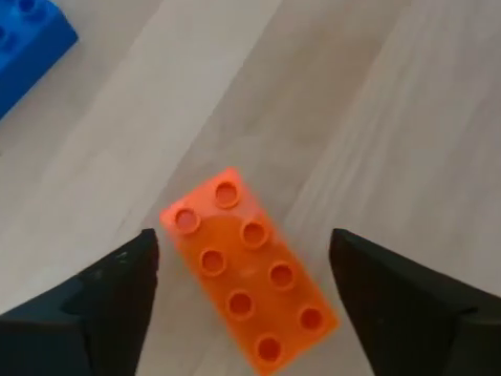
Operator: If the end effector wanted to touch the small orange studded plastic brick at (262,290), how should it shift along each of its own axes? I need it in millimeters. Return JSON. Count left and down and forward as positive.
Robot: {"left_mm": -6, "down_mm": 12, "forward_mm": -5}
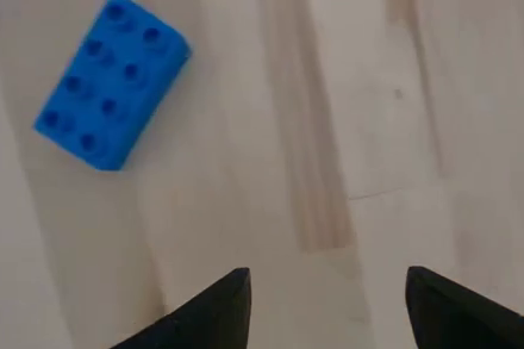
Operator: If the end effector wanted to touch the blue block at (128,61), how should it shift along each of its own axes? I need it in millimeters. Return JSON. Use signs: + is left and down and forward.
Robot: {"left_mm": 73, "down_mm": -60, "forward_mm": 64}
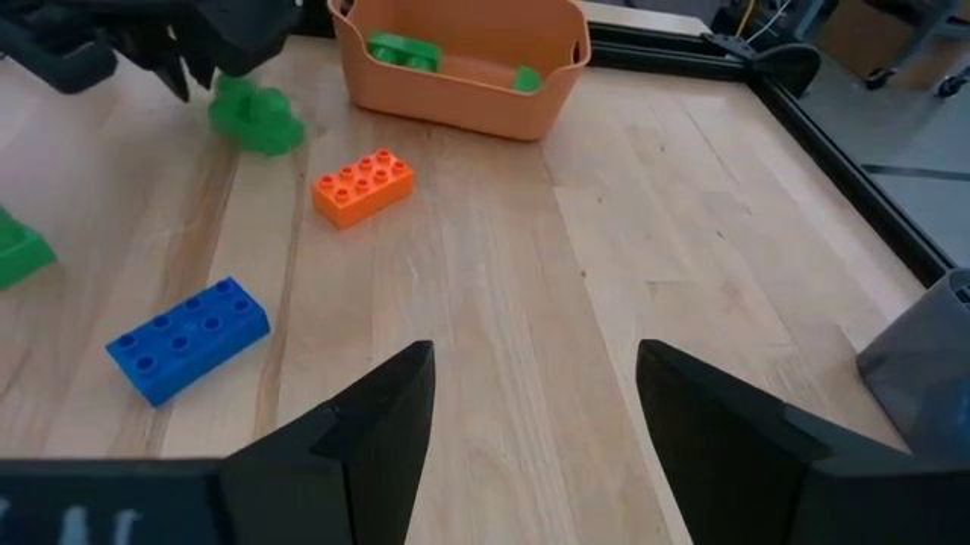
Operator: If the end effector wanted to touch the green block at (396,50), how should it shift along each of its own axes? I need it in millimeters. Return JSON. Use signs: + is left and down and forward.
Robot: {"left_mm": 93, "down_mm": -90, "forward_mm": 377}
